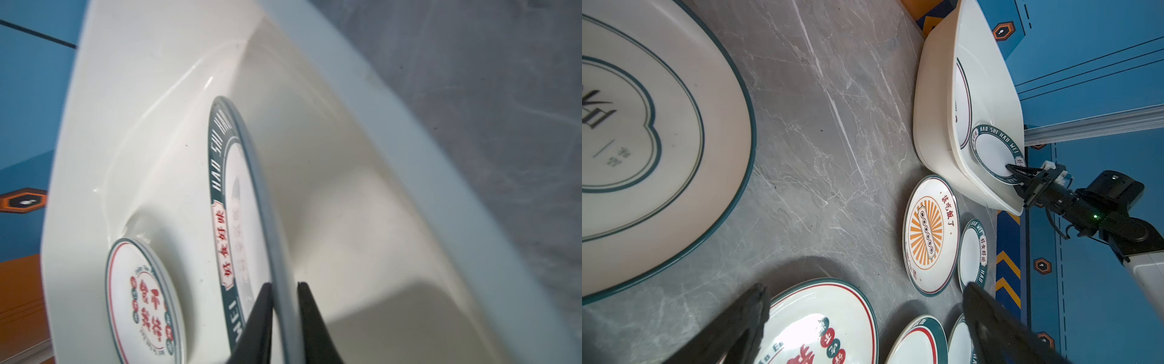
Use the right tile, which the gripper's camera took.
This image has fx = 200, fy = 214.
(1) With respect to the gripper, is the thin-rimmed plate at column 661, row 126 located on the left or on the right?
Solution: Left
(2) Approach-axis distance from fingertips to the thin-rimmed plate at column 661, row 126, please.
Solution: ~0.093 meters
